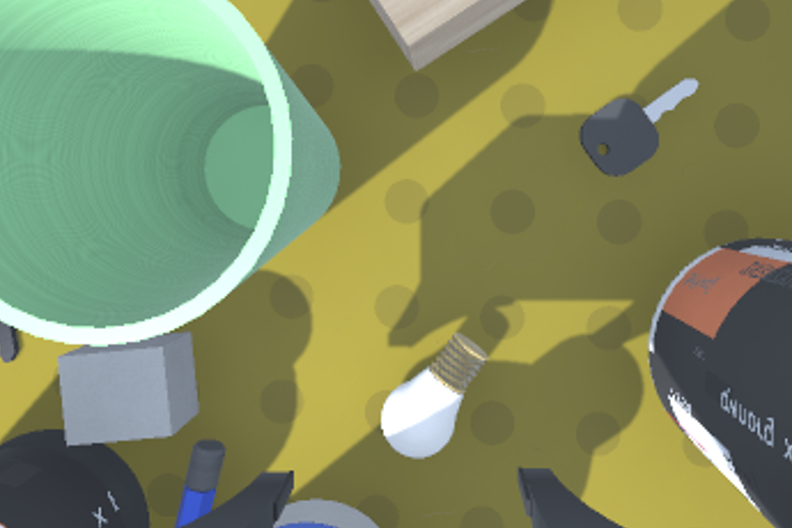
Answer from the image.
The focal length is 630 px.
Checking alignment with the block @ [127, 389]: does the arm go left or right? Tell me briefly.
Left, judging by the image.
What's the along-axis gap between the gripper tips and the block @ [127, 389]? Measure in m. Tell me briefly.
Estimated 0.032 metres.
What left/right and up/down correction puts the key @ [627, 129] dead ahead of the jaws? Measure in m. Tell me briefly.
0.071 metres to the right and 0.093 metres up, roughly.
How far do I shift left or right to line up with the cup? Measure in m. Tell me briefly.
Looks like 0.075 metres to the left.
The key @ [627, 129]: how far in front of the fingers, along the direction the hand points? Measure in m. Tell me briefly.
0.048 metres.
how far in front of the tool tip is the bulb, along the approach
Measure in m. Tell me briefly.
0.031 metres along the approach axis.
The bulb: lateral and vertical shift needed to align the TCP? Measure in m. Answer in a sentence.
Go 0.007 metres to the right and 0.009 metres up.
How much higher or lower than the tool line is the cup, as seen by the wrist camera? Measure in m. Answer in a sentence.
I'd say 0.085 metres up.
